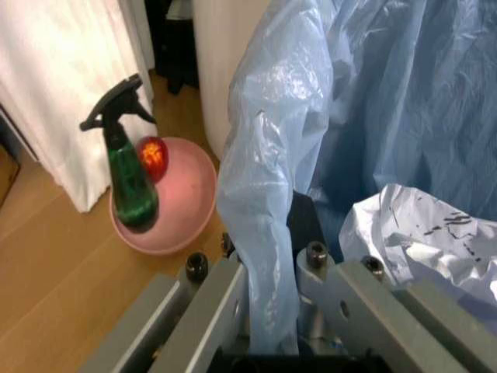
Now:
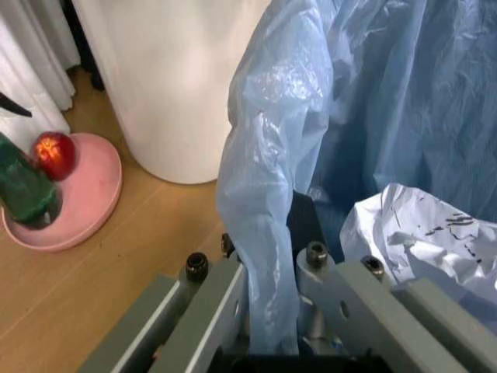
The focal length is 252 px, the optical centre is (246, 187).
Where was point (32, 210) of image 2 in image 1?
[139, 213]
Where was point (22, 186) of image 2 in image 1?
[137, 190]
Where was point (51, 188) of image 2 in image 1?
[154, 192]
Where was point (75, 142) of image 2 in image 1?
[167, 146]
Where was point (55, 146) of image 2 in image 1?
[158, 151]
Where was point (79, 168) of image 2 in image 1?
[169, 171]
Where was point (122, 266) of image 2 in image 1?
hidden
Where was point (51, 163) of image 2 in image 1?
[154, 167]
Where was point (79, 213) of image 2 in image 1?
[176, 217]
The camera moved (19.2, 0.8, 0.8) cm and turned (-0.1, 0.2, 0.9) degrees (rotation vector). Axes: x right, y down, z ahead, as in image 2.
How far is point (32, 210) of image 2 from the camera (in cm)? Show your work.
Same point in image 1: (139, 213)
Lens distortion: small, but non-square pixels can throw off triangulation
Estimated depth ≈ 45.0 cm
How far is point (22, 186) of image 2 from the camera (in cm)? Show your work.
Same point in image 1: (137, 190)
Lens distortion: small
With the camera's turn undone = (137, 190) rotated by (0.1, -0.2, -0.9) degrees = (136, 191)
Parallax in x = 136 - 22 = 114 px
Pixels from centre = 136 - 246 = -110 px
Depth = (focal length · move right - pixels from centre · move ahead) / parallax = (252 · 19.2 - (-110) · 0.8) / 114 = (4838.4 - (-88)) / 114 = 4926.4 / 114 = 43.2 cm
